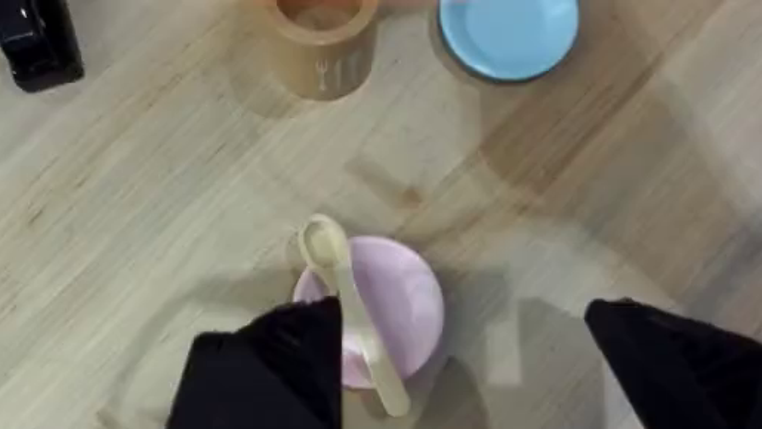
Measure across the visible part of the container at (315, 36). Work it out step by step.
Actual size ≈ 5.7 cm
Edges: (264, 50), (372, 50)
Size in the image = 372 - 264 = 108 px
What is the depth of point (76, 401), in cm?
28.0
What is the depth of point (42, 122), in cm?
30.2
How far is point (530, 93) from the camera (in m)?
0.315
